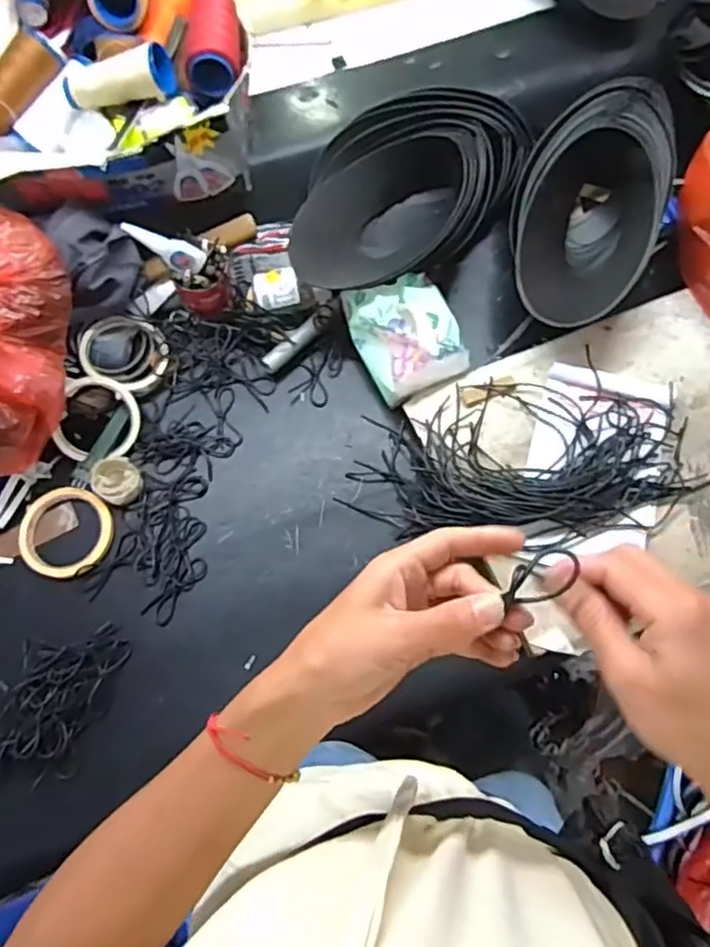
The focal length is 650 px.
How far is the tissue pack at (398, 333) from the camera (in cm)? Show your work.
Edges: (343, 292), (400, 404)
Real size: about 13.6 cm
Size in the image = sqrt((400 - 343)^2 + (404 - 292)^2) = 126 px
Distance = focal length * real size / size in the image = 650 * 13.6 / 126 = 70.2 cm
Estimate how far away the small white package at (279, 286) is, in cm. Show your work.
Edges: (253, 294), (298, 284)
Real size: about 5.2 cm
Size in the image = sqrt((298 - 253)^2 + (294 - 284)^2) = 46 px
Distance = focal length * real size / size in the image = 650 * 5.2 / 46 = 73.5 cm
